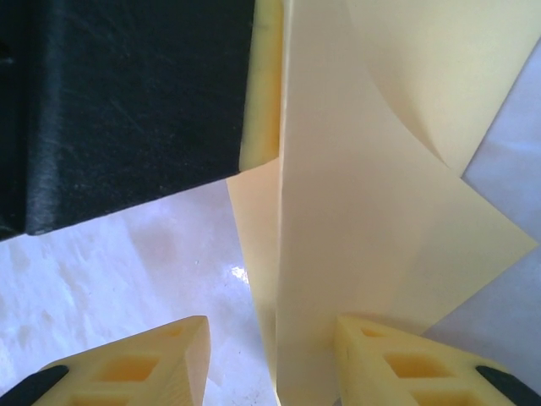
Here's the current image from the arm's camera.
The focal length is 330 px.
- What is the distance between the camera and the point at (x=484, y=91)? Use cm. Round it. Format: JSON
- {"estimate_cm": 8}
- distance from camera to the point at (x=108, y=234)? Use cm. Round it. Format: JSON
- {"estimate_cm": 15}
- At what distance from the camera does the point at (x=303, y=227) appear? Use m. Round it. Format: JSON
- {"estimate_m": 0.10}
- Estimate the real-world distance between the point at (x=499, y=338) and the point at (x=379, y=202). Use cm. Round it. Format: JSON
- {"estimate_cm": 4}
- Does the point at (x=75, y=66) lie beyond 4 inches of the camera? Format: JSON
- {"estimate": false}
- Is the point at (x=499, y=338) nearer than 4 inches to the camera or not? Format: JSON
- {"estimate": true}
